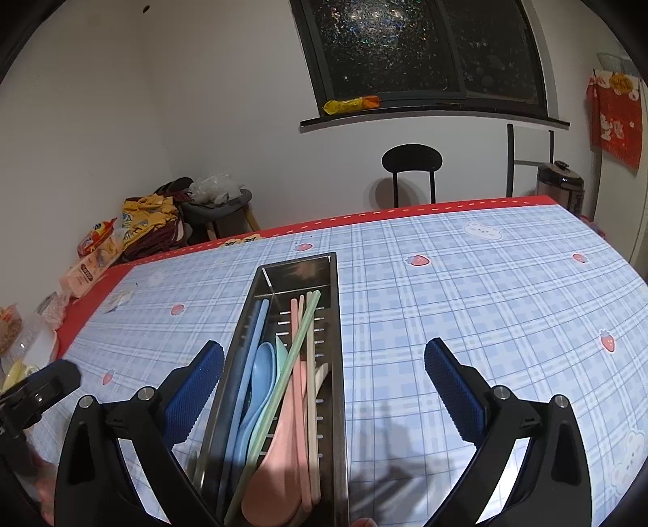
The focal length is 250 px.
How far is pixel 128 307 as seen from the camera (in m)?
0.374

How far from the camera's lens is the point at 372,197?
1171mm

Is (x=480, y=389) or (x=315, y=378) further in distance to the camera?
(x=315, y=378)

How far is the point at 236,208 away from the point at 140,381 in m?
0.887

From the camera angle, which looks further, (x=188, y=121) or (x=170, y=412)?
(x=188, y=121)

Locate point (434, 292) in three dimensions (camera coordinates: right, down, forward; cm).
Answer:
(12.3, 2.5, 25.5)

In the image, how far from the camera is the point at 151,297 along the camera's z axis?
0.384 meters

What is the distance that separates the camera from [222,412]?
0.492ft

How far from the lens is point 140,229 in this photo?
73.1 centimetres

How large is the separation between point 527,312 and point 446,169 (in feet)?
3.553

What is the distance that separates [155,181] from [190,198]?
1.104 feet

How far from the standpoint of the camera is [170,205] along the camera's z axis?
0.862 metres

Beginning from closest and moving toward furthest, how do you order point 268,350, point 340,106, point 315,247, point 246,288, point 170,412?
point 170,412 < point 268,350 < point 246,288 < point 315,247 < point 340,106

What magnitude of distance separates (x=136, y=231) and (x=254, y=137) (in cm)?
67.8

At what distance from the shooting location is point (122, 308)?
0.376m

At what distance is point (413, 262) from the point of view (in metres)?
0.309

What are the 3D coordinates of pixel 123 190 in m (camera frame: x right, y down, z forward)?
(-0.883, -0.352, 0.802)

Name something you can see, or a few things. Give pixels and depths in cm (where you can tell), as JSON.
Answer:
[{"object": "black chair", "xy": [411, 162], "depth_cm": 88.4}, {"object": "blue spoon", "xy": [259, 377], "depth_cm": 19.3}, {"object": "long metal tray", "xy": [337, 324], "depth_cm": 19.6}, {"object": "rice cooker", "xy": [561, 185]}, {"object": "blue plaid tablecloth", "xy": [466, 308], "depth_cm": 22.5}, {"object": "pink spoon", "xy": [276, 487]}]
